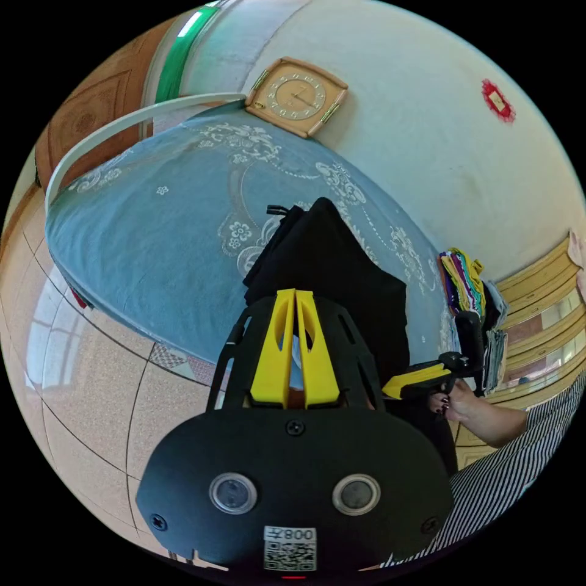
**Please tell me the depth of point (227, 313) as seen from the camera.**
Roughly 8.4 inches.

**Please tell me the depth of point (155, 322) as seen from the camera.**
Roughly 6.9 inches.

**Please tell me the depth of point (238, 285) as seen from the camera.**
Roughly 9.1 inches.

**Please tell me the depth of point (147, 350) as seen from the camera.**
Roughly 20.8 inches.

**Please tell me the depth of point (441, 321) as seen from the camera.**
Roughly 23.0 inches.

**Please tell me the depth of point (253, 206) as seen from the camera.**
Roughly 11.7 inches.

